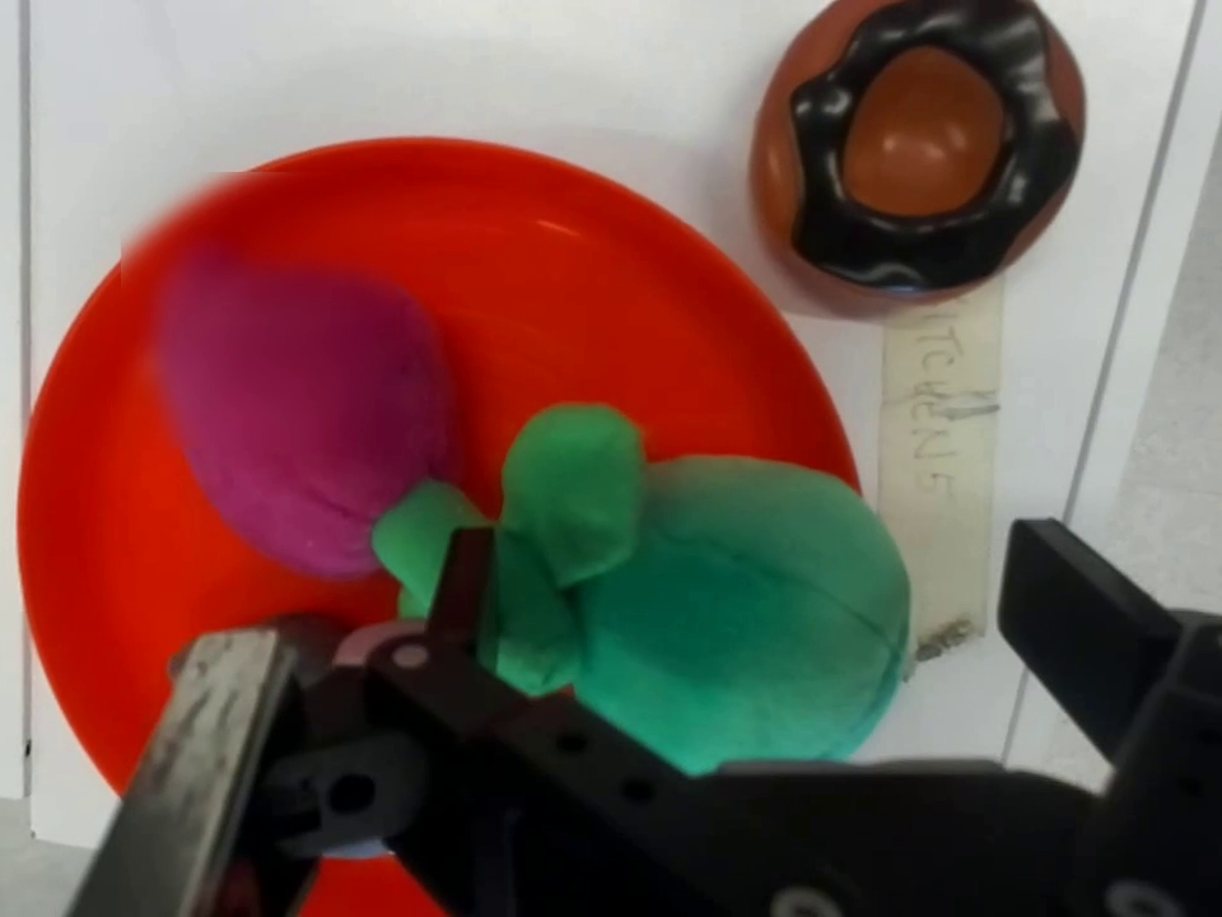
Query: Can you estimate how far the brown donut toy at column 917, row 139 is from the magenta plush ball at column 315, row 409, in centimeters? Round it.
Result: 12 cm
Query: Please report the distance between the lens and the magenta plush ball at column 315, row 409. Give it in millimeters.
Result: 171 mm
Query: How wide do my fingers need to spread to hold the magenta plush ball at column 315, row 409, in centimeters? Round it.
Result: 6 cm
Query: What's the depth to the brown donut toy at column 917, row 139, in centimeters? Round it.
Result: 17 cm
